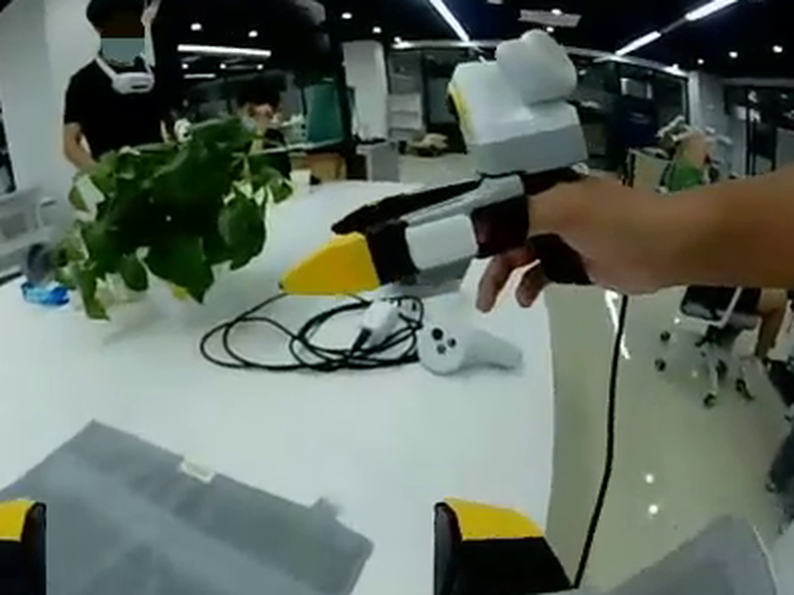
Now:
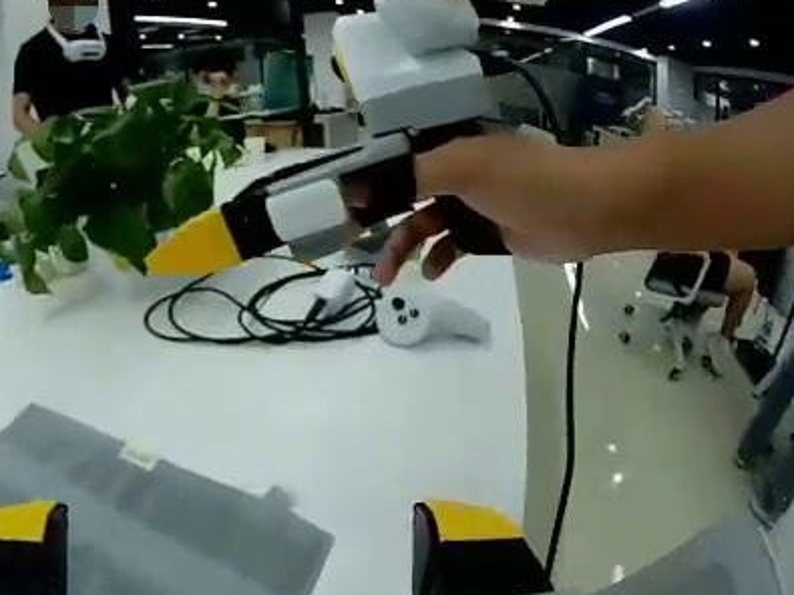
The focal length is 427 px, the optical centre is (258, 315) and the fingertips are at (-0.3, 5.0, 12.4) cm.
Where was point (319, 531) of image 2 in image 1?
[360, 538]
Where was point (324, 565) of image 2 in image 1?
[363, 568]
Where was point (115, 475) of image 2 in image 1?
[174, 486]
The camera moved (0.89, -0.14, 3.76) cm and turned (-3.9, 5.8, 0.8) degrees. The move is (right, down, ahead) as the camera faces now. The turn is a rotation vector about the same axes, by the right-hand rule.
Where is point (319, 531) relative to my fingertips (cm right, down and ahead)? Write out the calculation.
Same point in image 1: (360, 538)
Lens distortion: too large to triangulate
Depth by eye ≈ 28.0 cm
Right of the camera ≈ 4.4 cm
Down from the camera ≈ 15.7 cm
From the fingertips = (right, down, depth) − fingertips = (4.4, 15.7, 28.0) − (-0.3, 5.0, 12.4) = (4.7, 10.7, 15.6) cm
Is that point where the fingertips would close? no
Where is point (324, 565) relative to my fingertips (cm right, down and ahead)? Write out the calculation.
Same point in image 1: (363, 568)
Lens distortion: too large to triangulate
Depth by eye ≈ 25.4 cm
Right of the camera ≈ 4.5 cm
Down from the camera ≈ 17.1 cm
From the fingertips = (right, down, depth) − fingertips = (4.5, 17.1, 25.4) − (-0.3, 5.0, 12.4) = (4.8, 12.1, 13.0) cm
Is that point where the fingertips would close? no
